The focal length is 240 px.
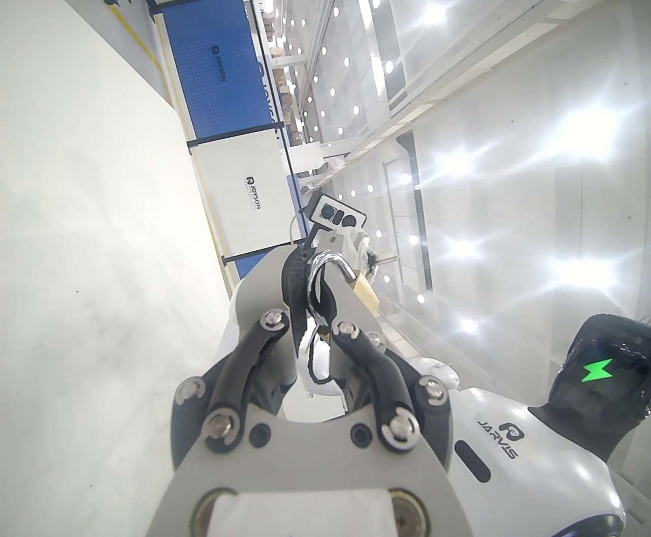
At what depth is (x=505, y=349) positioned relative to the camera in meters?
5.083

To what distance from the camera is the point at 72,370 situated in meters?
0.192

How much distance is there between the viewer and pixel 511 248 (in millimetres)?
4477

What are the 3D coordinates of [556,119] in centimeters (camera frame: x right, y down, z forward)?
(358.7, -222.0, 329.0)

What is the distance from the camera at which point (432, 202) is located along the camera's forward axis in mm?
5946

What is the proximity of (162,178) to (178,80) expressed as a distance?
3.124m

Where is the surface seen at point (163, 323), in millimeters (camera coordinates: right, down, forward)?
(-230, 82, 359)

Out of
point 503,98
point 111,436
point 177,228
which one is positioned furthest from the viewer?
point 503,98

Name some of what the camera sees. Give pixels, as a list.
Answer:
- small key (388, 259)

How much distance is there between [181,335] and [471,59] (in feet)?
19.233

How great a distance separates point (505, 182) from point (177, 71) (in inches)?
208.95

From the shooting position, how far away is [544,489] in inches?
11.85

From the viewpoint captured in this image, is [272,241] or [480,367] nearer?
[272,241]

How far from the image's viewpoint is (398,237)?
24.947 feet

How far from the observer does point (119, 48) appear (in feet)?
5.335

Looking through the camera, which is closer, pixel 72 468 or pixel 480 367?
pixel 72 468

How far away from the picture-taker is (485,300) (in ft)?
17.239

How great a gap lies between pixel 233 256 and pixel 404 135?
19.045ft
